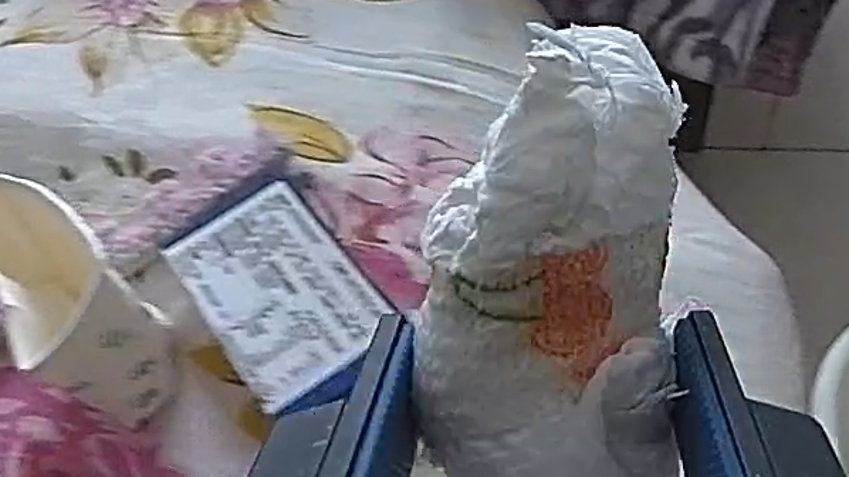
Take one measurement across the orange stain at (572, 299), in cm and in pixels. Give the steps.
Physical size ≈ 1.5 cm
Endpoints: (572, 253), (572, 374)
Size in the image = 374 − 253 = 121 px
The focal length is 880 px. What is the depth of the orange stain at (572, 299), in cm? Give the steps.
Distance from the camera = focal length × physical size ÷ size in the image = 880 × 1.5 ÷ 121 = 10.9 cm
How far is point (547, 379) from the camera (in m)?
0.103
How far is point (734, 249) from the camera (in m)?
0.328
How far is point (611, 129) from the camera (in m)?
0.105
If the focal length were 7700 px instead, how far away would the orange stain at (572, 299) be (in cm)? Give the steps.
Distance from the camera = focal length × physical size ÷ size in the image = 7700 × 1.5 ÷ 121 = 95.5 cm
